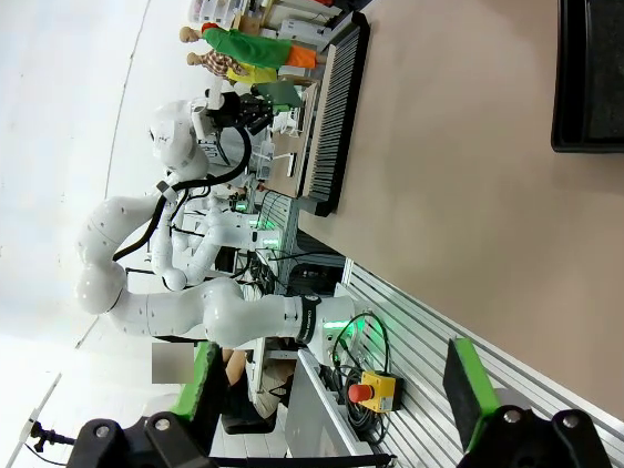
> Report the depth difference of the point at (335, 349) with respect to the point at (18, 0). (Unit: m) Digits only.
-2.71
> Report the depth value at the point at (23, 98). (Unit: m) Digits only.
4.12
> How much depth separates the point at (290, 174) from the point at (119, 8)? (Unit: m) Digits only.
2.17
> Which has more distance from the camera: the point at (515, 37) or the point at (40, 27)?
point at (40, 27)
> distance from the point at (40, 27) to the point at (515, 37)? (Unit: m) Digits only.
5.90
